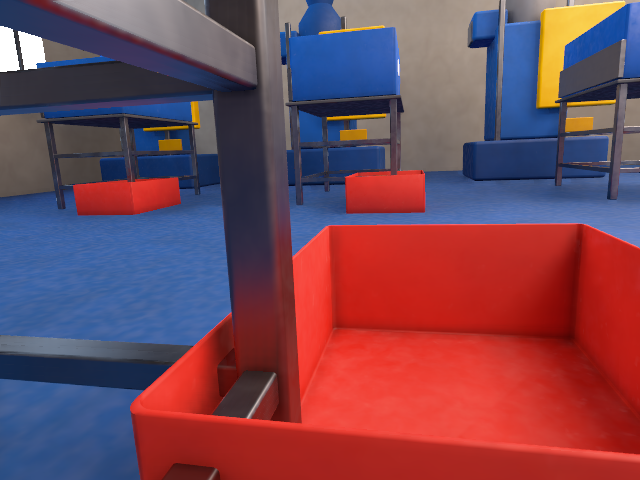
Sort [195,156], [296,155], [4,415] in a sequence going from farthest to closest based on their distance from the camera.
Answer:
[195,156]
[296,155]
[4,415]

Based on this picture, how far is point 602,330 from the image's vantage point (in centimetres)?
90.5

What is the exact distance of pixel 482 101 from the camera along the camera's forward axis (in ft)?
28.605

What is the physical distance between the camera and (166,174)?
277.73 inches

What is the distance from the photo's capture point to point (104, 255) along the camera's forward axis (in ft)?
7.568

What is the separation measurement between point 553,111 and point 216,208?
477.6 cm

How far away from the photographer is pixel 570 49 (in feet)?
14.759

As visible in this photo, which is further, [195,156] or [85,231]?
[195,156]

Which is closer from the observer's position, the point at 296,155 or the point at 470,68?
the point at 296,155

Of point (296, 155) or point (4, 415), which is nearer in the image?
point (4, 415)

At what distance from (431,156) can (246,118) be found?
9199 mm

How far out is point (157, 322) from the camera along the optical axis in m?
1.325

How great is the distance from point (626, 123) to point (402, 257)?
9415 millimetres

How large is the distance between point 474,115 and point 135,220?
739.1 cm

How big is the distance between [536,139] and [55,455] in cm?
637.5

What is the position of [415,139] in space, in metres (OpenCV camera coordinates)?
(2.018, -2.124, 9.130)

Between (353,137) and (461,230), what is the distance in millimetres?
5533

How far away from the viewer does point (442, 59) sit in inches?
343.02

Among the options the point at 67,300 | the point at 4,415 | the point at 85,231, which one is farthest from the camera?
the point at 85,231

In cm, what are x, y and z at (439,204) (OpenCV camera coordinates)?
(104.8, -31.1, 378.7)

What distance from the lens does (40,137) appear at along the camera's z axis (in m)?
7.741

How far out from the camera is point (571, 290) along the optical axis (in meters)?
1.048

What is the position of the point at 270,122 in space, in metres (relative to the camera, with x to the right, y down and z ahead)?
(-0.048, -0.113, 0.416)
